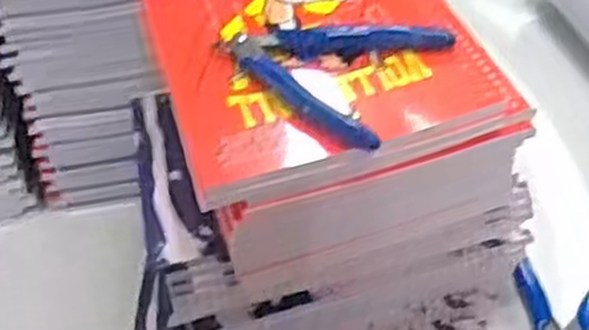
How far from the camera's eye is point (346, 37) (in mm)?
471

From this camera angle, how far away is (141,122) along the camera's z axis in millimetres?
550

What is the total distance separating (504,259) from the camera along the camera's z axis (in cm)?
52.9

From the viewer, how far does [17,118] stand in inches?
24.05

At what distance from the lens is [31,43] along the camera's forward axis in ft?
1.874

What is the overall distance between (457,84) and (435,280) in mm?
151

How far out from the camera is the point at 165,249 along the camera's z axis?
46.6cm

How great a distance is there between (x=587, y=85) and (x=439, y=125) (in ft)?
1.045

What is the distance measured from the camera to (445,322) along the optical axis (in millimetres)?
530

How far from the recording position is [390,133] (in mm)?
418

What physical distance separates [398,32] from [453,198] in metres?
0.090

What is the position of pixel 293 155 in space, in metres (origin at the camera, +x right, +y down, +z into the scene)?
(0.000, -0.004, 0.414)

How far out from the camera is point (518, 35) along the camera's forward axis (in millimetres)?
754

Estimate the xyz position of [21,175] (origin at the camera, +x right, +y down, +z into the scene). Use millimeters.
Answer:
(-188, 7, 632)

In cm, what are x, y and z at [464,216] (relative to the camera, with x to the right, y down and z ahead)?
(9.0, 2.7, 47.3)

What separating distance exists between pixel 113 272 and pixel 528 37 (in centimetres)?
39.0
